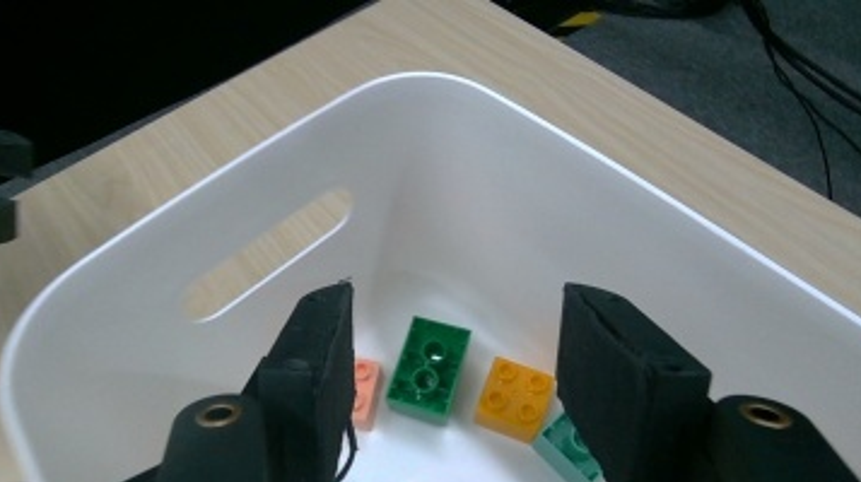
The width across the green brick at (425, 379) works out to 3.0 centimetres.
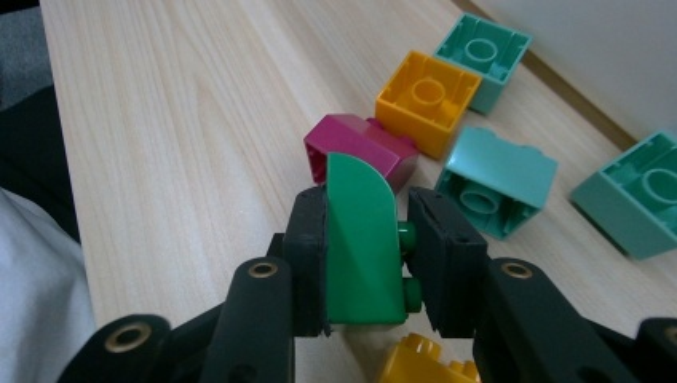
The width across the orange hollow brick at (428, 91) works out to 3.1 centimetres.
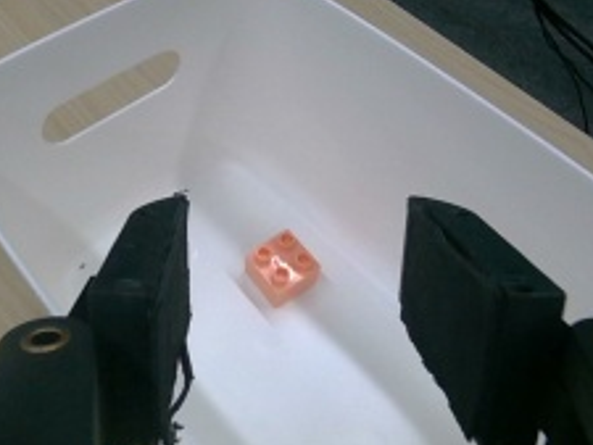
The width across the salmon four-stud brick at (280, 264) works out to 3.4 centimetres.
